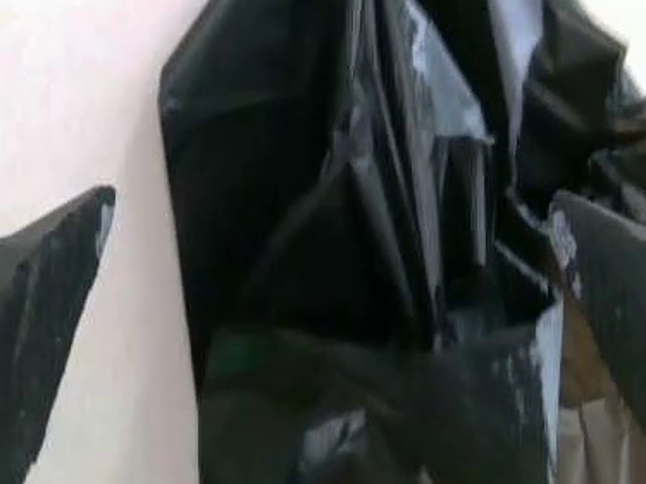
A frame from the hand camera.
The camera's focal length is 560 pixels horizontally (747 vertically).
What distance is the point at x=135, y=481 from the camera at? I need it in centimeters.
42.1cm

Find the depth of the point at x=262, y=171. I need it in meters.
0.347m

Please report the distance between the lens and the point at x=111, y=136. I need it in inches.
13.3in

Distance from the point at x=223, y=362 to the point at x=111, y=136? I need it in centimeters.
13.4cm

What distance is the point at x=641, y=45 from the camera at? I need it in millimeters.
553mm

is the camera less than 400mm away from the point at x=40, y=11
yep

